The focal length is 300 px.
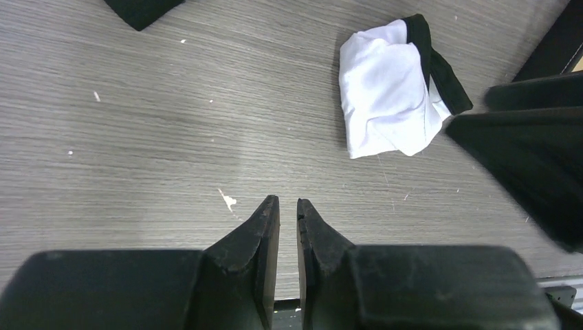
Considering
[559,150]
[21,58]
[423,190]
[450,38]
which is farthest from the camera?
[423,190]

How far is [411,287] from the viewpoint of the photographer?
0.104ft

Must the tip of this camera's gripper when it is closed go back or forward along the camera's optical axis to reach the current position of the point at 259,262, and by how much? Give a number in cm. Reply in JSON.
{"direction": "back", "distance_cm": 7.6}

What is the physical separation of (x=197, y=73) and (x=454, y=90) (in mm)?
226

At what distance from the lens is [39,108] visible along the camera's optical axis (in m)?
0.190

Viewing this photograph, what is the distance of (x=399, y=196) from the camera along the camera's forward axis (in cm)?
31.8

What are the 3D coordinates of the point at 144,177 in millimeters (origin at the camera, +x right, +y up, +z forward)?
(-110, -7, 222)

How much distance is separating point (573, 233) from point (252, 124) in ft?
0.669

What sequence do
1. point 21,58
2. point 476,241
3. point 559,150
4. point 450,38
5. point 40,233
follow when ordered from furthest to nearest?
1. point 476,241
2. point 450,38
3. point 40,233
4. point 21,58
5. point 559,150

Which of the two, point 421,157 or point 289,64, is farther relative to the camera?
point 421,157

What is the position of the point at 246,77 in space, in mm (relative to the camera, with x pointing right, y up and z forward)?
(-35, 70, 232)

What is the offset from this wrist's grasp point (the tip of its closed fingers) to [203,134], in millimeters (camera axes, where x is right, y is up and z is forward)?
(-65, 43, 81)

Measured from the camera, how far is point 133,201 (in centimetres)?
22.3

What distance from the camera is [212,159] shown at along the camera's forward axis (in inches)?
9.34

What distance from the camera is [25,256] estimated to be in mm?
206

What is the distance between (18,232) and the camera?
20.1cm

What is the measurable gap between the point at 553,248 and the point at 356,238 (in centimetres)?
37.9

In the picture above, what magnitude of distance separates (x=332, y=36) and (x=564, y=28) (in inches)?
11.22

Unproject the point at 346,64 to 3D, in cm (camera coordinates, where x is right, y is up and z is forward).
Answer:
(4.5, 8.2, 23.9)

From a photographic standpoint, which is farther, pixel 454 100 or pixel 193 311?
pixel 454 100

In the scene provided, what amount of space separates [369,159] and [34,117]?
26.6 centimetres

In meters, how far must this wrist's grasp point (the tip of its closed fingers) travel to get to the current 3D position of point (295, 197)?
0.124

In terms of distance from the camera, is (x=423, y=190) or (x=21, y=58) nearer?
(x=21, y=58)

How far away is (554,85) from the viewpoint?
0.167m

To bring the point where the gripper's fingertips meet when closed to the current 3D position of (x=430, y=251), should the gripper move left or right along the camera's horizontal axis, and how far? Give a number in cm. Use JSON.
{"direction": "right", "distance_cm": 1.9}

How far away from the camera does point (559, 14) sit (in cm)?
34.5
